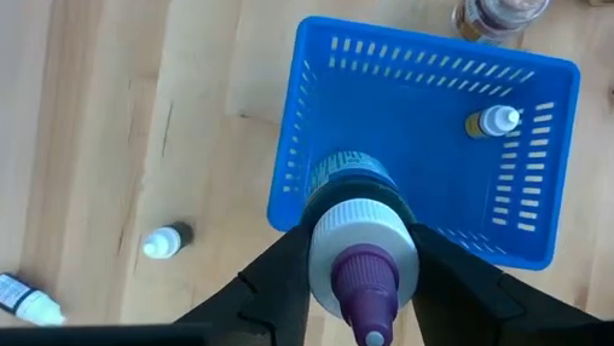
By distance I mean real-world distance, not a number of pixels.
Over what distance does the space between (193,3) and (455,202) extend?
0.219m

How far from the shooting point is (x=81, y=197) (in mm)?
265

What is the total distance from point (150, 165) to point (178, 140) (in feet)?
0.080

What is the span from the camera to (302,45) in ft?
0.674

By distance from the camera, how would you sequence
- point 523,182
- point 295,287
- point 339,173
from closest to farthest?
point 295,287 → point 339,173 → point 523,182

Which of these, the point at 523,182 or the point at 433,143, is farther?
the point at 433,143

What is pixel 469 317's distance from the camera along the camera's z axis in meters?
0.066

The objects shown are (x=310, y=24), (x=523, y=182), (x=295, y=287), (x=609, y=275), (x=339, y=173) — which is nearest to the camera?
(x=295, y=287)

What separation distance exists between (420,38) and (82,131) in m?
0.221

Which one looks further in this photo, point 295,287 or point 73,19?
point 73,19

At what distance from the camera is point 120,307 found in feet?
0.862

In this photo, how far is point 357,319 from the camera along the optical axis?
7.5 centimetres

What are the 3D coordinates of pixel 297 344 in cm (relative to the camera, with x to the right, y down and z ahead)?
(-0.2, 3.6, 8.3)

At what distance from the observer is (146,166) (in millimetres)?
264

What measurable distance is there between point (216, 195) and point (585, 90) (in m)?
0.261

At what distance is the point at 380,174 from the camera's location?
0.117 metres

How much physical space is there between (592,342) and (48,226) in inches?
11.90

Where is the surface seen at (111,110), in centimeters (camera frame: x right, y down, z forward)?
(-12.8, -4.1, 26.6)

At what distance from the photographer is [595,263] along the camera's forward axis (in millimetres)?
254

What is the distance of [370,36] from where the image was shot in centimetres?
20.9

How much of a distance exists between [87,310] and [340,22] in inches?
9.50

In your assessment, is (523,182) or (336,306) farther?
(523,182)

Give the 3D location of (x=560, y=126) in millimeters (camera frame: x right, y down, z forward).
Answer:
(138, -25, 205)
